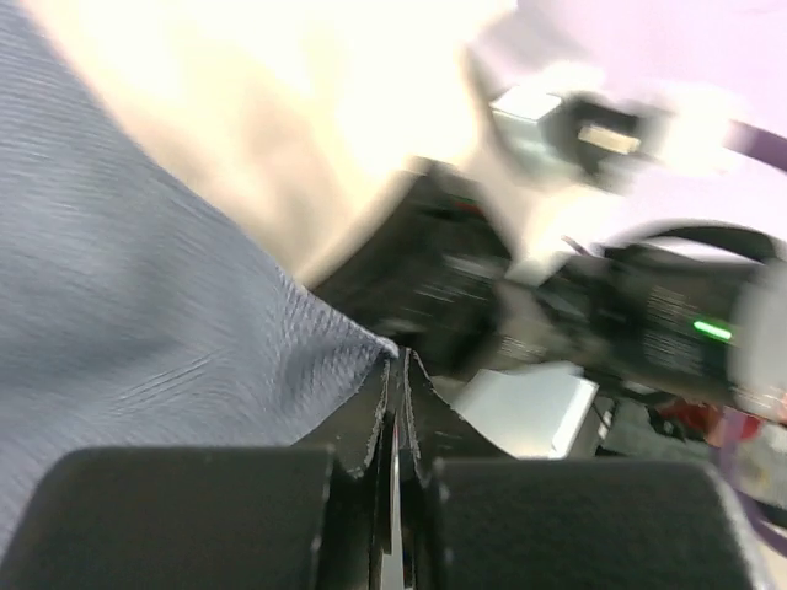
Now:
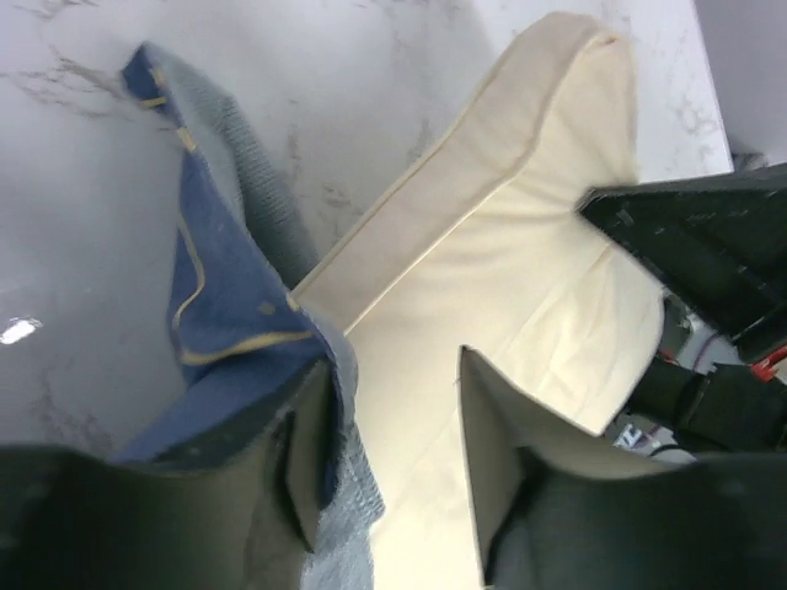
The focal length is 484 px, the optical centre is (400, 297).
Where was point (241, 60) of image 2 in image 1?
out of view
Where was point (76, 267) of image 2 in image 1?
out of view
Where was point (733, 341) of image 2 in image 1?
moved
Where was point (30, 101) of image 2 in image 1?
out of view
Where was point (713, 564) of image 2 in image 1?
on the gripper
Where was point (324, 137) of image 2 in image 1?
out of view
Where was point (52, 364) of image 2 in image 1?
out of view
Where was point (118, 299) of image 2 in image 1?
out of view
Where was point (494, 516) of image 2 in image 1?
on the gripper
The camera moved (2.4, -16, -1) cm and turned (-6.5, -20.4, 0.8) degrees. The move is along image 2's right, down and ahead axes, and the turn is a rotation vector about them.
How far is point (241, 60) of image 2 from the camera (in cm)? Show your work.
Match in image 1: out of view, so can't triangulate
Depth ≈ 25.4 cm
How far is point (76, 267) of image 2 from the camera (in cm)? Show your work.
Match in image 1: out of view, so can't triangulate
Depth ≈ 23.7 cm
